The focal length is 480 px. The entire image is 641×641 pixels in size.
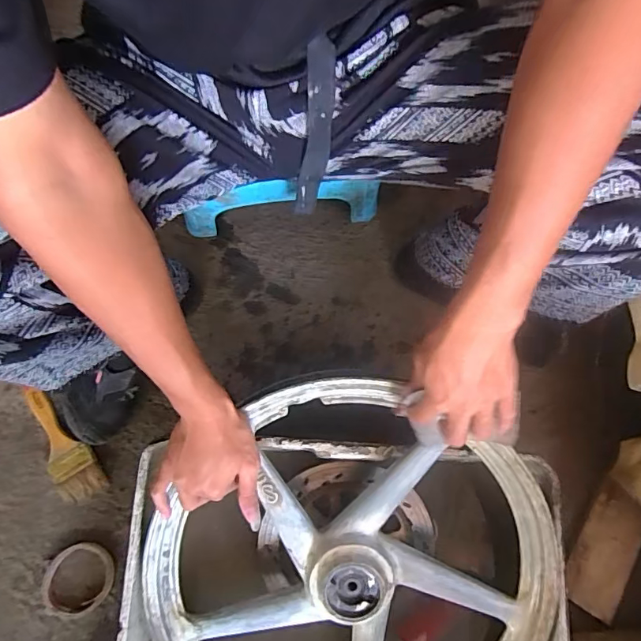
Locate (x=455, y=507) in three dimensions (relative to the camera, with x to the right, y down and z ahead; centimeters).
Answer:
(18.8, 26.2, 66.5)

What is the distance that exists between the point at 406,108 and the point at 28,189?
0.310 m

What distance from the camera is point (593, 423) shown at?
0.670 meters

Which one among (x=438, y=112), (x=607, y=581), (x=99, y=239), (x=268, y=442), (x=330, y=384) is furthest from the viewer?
(x=607, y=581)

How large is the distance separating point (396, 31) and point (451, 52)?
0.202 ft

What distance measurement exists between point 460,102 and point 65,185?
30.5 centimetres

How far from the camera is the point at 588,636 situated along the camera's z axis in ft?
1.972

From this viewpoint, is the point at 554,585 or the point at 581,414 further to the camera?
the point at 581,414

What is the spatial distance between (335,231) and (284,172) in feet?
0.835

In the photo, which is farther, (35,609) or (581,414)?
(581,414)

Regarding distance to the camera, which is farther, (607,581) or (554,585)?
(607,581)

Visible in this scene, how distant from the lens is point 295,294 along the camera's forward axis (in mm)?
719

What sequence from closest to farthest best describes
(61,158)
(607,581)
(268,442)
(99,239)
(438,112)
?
(61,158) < (99,239) < (438,112) < (268,442) < (607,581)

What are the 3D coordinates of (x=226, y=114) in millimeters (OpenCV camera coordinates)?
(-87, -191, 445)

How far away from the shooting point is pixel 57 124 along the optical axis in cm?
26.8

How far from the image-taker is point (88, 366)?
551mm

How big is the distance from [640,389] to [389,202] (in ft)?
1.437

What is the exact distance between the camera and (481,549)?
2.089 feet

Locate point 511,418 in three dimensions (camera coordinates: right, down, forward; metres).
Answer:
(0.177, 0.092, 0.445)

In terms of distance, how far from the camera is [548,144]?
30.3 centimetres

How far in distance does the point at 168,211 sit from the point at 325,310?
324 mm

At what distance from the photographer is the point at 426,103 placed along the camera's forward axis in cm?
41.5

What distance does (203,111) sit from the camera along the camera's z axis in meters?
0.445
